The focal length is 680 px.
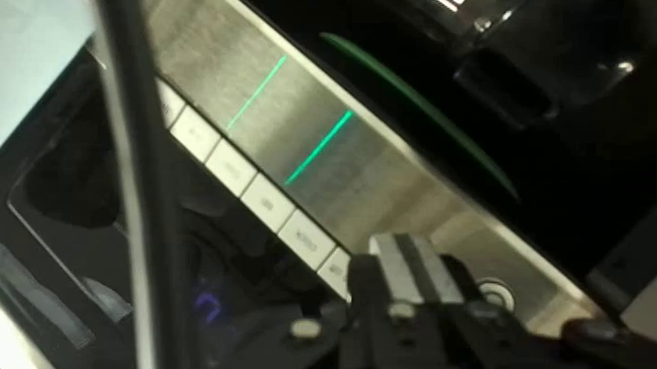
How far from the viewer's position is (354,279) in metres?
0.157

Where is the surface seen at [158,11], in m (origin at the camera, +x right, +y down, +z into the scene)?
(-0.055, -0.056, 0.218)

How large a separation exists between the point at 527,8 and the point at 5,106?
83.6cm

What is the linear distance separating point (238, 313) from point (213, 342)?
0.039 feet

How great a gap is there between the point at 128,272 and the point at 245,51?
0.079 metres

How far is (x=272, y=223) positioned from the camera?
19.6cm

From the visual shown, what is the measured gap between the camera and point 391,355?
0.375 feet

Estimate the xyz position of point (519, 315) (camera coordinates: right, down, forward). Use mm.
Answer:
(51, 35, 183)

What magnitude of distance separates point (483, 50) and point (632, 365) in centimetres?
8.2

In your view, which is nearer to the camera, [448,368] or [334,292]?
[448,368]

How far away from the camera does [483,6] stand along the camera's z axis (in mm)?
226

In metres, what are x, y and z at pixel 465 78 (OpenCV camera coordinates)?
(0.035, -0.027, 0.179)

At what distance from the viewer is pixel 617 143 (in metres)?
0.232

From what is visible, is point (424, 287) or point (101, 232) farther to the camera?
point (101, 232)

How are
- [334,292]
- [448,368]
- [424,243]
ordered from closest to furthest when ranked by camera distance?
[448,368]
[424,243]
[334,292]

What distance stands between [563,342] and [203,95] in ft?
0.417

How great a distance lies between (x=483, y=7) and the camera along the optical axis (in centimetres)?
22.5

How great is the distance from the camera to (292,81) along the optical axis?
0.664ft

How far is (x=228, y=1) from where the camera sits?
212 mm

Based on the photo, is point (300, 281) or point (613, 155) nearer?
point (300, 281)

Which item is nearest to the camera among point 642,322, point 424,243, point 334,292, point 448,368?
point 448,368

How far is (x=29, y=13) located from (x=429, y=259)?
33.17 inches

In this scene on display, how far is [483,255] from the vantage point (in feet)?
0.611
